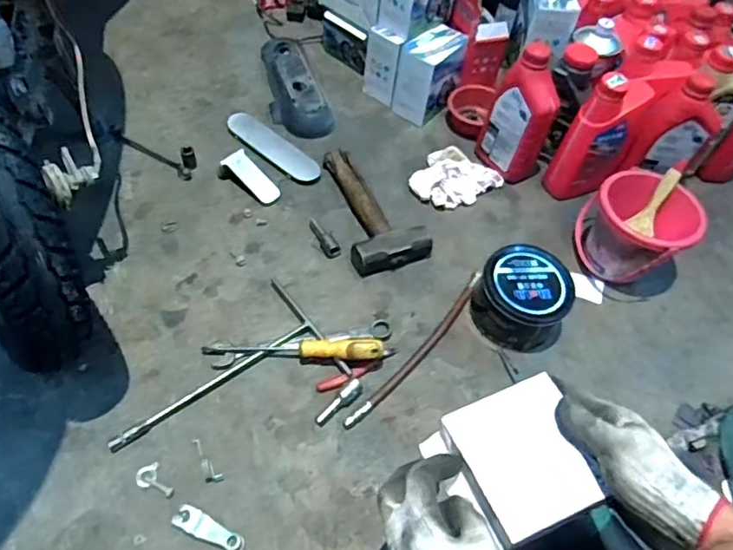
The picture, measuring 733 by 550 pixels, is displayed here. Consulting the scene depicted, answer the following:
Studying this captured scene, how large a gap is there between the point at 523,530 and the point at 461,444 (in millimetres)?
76

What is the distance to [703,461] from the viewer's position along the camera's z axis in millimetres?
774

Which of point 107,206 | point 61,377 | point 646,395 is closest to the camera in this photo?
point 61,377

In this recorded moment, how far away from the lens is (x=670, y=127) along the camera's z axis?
3.142 ft

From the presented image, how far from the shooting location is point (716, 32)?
1.094 m

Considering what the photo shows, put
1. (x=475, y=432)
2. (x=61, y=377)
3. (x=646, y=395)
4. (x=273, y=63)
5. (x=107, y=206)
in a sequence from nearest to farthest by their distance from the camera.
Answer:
(x=475, y=432), (x=61, y=377), (x=646, y=395), (x=107, y=206), (x=273, y=63)

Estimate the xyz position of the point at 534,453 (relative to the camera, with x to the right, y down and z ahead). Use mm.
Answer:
(135, 143, 451)

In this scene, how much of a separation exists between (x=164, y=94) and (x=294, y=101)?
27.5cm

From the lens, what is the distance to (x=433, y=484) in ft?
1.392

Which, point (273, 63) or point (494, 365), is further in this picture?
point (273, 63)

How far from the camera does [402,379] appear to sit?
0.781m

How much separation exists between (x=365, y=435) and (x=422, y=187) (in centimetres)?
46.3

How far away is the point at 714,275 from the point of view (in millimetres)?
989

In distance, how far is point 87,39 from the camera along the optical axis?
1330 millimetres

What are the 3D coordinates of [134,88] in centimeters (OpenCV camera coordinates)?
(-47.9, -38.5, 111.6)

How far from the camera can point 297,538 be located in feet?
2.127

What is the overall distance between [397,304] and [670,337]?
0.420m

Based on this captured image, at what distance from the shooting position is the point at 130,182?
0.959 metres

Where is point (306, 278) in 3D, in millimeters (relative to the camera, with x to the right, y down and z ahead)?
(-95, 6, 868)

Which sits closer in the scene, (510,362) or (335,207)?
(510,362)

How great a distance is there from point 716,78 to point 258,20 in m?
0.964

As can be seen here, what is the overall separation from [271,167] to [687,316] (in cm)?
74.5

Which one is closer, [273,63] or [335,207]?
[335,207]
